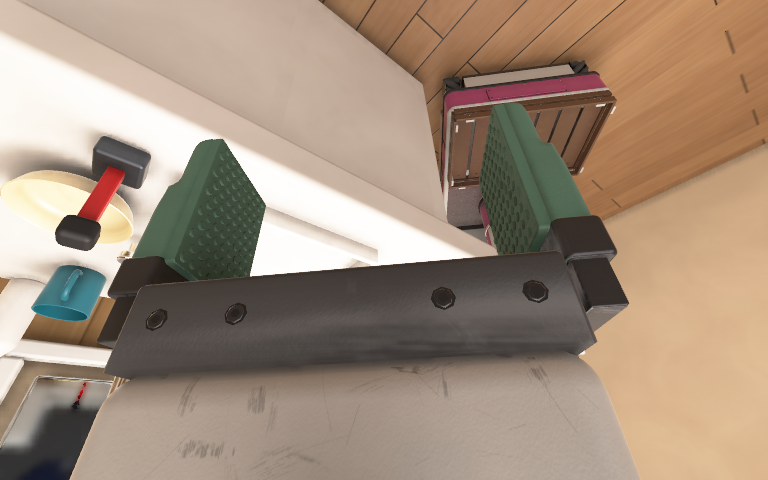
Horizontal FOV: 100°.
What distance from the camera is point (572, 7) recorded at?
1.063 metres

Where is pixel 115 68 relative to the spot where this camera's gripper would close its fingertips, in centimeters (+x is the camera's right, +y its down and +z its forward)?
(-31.1, -17.3, 25.5)

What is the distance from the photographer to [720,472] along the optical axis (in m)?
1.346

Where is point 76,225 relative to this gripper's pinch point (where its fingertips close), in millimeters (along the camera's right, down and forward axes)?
(-332, 15, 228)

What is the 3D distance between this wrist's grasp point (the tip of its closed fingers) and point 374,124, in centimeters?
79.5

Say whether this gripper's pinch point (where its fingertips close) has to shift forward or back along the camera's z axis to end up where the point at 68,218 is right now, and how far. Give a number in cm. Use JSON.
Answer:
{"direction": "forward", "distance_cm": 22.7}

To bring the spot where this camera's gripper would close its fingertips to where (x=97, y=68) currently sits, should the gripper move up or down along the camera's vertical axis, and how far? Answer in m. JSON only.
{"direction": "up", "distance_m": 0.166}

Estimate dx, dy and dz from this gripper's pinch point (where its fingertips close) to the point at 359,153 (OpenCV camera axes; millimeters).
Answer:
(-50, -174, 634)

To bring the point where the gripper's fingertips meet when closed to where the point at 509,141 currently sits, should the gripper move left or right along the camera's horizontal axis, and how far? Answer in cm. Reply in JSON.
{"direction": "right", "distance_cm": 4.6}

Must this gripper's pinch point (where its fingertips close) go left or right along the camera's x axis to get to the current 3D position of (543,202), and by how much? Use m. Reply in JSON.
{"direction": "right", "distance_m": 0.050}

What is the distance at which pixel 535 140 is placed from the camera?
0.312 ft

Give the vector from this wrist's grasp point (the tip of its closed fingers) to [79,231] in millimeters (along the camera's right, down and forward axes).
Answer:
(-328, 22, 228)

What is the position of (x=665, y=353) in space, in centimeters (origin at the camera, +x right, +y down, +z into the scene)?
(140.9, 56.8, 160.6)

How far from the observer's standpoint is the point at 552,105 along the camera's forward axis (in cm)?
102.9

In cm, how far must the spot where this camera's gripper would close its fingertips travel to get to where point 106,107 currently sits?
42.8

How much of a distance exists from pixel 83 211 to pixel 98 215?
0.045 feet

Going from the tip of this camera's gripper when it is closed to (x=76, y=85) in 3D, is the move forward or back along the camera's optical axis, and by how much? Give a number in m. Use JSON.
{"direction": "forward", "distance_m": 0.231}

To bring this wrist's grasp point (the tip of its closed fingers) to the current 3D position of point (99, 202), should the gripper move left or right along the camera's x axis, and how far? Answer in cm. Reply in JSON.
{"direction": "left", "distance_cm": 33.5}

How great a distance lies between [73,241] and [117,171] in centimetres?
10.9
